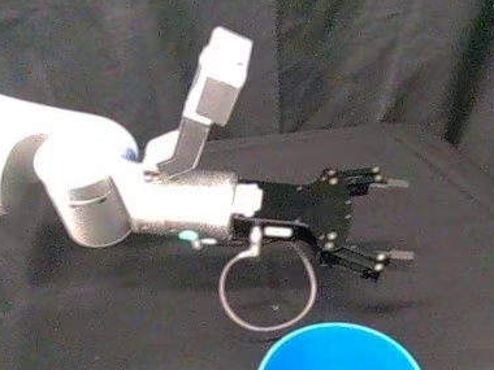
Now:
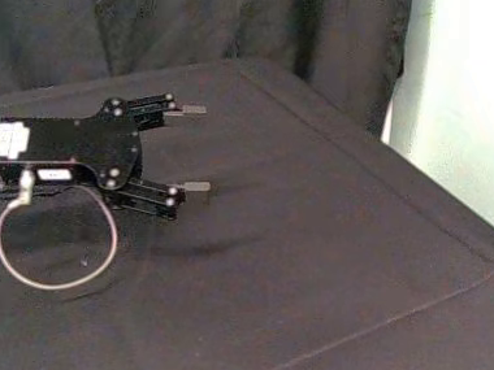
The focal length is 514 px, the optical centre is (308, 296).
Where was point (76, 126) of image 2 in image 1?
[298, 191]
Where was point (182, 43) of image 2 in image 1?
[347, 107]
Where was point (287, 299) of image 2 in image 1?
[464, 365]
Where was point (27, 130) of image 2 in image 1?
[261, 191]
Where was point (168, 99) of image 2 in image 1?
[374, 172]
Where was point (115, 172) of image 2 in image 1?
[332, 235]
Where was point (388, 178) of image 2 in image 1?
out of view
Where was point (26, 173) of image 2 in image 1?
[256, 229]
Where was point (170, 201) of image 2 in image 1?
[379, 267]
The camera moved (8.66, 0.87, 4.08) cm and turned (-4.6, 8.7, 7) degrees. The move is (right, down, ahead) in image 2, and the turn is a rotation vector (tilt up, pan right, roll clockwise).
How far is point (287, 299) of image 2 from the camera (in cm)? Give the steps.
Same point in image 1: (464, 365)
Lens distortion: small
Without the rotation = (464, 365) rotated by (4.6, -8.7, -7) degrees = (386, 308)
Parallax in x = 386 − 287 = 99 px
Pixels from centre = 386 − 308 = 78 px
Depth = (focal length × move right − pixels from centre × move ahead) / parallax = (514 × 8.66 − 78 × 4.08) / 99 = (4451.24 − 318.24) / 99 = 4133 / 99 = 41.7 cm
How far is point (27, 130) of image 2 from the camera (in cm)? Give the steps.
Same point in image 1: (261, 191)
Lens distortion: small
Without the rotation = (261, 191) rotated by (4.6, -8.7, -7) degrees = (163, 155)
Parallax in x = 163 − 27 = 136 px
Pixels from centre = 163 − 308 = -145 px
Depth = (focal length × move right − pixels from centre × move ahead) / parallax = (514 × 8.66 − (-145) × 4.08) / 136 = (4451.24 − (-591.6)) / 136 = 5042.84 / 136 = 37.1 cm
